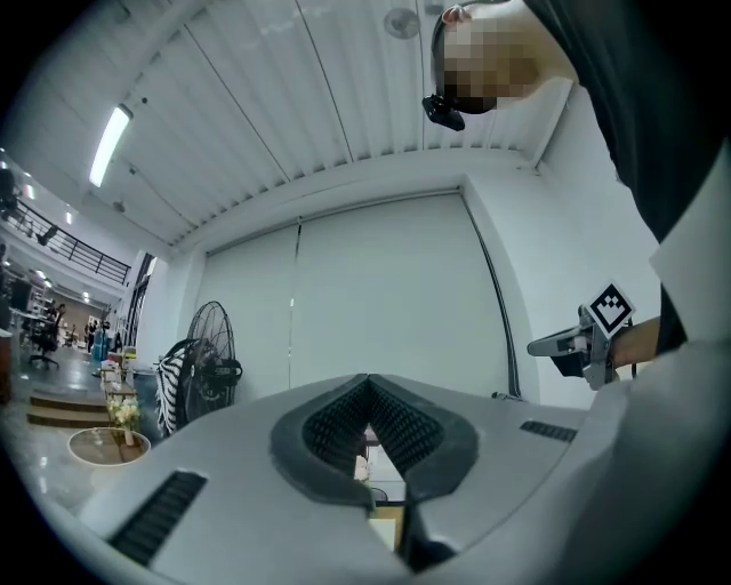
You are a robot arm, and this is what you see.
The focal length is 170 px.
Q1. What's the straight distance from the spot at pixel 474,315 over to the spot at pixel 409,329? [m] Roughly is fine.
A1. 0.49 m

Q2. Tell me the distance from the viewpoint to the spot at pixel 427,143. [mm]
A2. 1202 mm

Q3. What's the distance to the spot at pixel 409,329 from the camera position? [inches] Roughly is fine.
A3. 46 in

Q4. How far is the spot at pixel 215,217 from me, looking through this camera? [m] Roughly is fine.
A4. 1.66 m

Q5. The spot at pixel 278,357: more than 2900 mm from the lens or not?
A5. No

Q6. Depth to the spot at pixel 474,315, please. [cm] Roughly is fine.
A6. 111 cm

